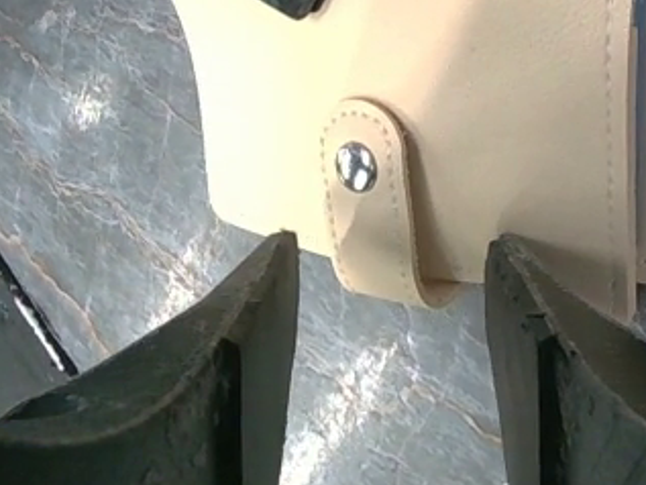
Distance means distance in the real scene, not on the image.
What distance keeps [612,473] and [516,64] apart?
7.8cm

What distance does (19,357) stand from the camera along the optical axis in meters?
0.289

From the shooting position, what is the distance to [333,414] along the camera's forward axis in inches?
7.77

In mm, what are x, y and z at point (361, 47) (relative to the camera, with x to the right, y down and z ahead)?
(7, -36, 143)

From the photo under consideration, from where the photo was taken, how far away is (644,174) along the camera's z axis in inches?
4.87

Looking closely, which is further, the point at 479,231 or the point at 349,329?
the point at 349,329

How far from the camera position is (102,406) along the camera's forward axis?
7.9 centimetres

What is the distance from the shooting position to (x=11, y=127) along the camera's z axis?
0.878ft

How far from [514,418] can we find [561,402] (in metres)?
0.029

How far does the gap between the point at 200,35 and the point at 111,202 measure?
0.084 metres

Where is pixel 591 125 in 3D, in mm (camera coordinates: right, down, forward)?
(41, -18, 118)

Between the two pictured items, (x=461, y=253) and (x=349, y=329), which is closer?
(x=461, y=253)

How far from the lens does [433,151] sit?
0.467 ft

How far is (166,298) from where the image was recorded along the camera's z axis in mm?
231

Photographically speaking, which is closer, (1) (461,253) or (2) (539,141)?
(2) (539,141)

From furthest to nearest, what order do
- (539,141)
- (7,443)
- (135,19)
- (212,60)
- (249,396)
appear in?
(135,19) → (212,60) → (539,141) → (249,396) → (7,443)

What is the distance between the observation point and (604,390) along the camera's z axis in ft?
0.253

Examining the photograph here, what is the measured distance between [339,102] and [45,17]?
0.442 ft

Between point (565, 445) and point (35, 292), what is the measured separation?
0.232 metres

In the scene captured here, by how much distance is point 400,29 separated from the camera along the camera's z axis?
0.444 ft

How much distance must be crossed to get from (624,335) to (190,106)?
5.61 inches

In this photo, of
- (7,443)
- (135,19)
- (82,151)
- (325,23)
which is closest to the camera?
(7,443)

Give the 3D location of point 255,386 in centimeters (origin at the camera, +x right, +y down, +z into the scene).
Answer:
(-0.8, 1.7, 10.2)
